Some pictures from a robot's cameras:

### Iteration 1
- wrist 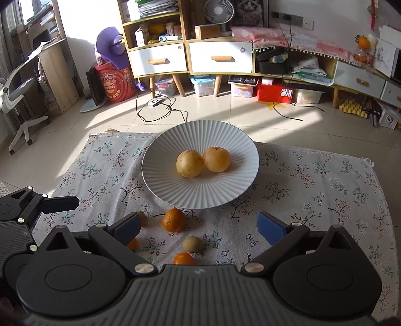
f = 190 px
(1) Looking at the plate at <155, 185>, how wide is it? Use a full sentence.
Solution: The plate at <155, 185> has a width of 20.7 cm.

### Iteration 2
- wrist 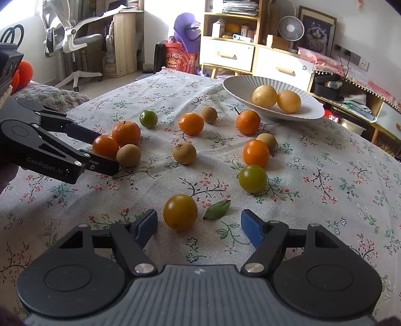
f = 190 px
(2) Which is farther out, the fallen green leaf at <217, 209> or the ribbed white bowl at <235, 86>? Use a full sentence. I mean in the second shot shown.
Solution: Between the fallen green leaf at <217, 209> and the ribbed white bowl at <235, 86>, the one lying at greater depth is the ribbed white bowl.
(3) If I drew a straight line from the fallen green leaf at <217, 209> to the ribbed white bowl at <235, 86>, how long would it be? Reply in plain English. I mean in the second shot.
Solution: Straight-line distance, the fallen green leaf at <217, 209> to the ribbed white bowl at <235, 86>: 28.5 cm.
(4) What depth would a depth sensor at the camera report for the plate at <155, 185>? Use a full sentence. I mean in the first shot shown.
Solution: The distance from the camera to the plate at <155, 185> is 30.3 cm.
